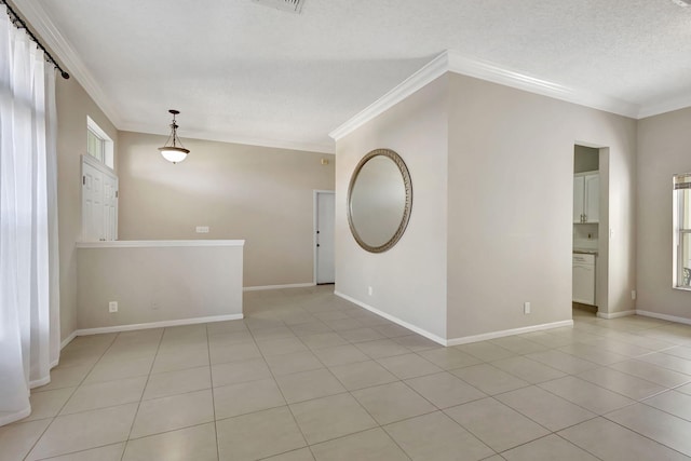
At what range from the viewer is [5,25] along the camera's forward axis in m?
2.10

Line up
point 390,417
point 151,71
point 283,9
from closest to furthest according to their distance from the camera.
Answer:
point 390,417 < point 283,9 < point 151,71

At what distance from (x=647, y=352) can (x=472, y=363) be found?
188cm

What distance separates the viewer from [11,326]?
6.89 ft

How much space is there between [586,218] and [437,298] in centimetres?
343

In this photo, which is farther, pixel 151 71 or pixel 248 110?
pixel 248 110

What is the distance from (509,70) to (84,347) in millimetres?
5283

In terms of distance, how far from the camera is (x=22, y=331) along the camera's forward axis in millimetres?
2305

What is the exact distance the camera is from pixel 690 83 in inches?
151

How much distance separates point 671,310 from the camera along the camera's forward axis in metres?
4.39

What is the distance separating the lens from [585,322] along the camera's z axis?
171 inches

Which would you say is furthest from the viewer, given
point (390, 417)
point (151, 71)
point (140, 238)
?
point (140, 238)

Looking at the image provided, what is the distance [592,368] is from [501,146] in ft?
7.59

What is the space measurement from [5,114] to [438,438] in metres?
3.38

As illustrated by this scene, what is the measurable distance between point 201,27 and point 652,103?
5612 millimetres

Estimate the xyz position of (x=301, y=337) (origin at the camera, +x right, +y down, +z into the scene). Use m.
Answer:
(-0.49, 1.19, 3.67)

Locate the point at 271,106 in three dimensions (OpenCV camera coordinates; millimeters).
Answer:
(-1064, -1786, 4723)

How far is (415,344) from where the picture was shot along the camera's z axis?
11.2ft

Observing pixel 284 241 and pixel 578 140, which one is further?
pixel 284 241

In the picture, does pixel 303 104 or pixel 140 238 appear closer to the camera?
pixel 303 104

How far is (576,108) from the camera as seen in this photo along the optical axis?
13.6ft

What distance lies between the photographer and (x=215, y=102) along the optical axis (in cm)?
459

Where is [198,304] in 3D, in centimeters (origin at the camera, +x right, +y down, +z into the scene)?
(-190, 96, 423)
